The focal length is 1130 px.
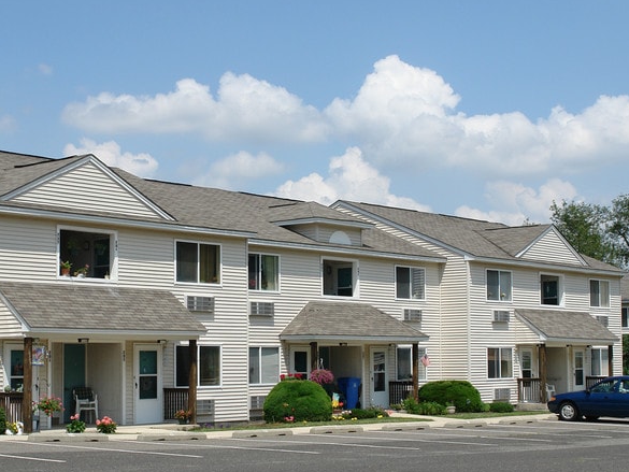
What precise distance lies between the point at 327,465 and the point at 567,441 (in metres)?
9.89

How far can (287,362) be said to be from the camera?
37927mm

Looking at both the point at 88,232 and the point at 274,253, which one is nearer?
the point at 88,232

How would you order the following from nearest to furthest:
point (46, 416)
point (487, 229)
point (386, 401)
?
1. point (46, 416)
2. point (386, 401)
3. point (487, 229)

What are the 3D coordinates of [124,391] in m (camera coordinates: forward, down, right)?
(30.54, 4.23, -5.17)

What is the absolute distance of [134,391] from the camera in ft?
101

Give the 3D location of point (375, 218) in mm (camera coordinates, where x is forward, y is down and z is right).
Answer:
(46230, -697, 2493)

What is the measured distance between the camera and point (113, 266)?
3082 centimetres

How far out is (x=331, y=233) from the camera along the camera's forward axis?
4013 cm

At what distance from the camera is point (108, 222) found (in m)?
30.4

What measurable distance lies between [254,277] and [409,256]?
791 centimetres

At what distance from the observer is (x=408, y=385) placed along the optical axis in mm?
42251

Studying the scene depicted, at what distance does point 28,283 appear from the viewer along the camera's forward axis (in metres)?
28.7

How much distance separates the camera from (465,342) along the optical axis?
44.1 metres

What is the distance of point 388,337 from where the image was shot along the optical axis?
3941 cm

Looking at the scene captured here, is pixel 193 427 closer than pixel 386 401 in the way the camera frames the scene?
Yes

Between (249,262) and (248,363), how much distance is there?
3.41m

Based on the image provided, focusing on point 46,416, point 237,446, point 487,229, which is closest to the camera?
point 237,446

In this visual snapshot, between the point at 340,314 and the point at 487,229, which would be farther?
the point at 487,229

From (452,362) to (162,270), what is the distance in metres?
16.1

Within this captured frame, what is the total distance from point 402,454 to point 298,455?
2.22 meters

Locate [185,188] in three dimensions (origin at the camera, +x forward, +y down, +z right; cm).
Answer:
(4045, -169, -462)

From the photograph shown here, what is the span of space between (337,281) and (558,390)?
13967 millimetres
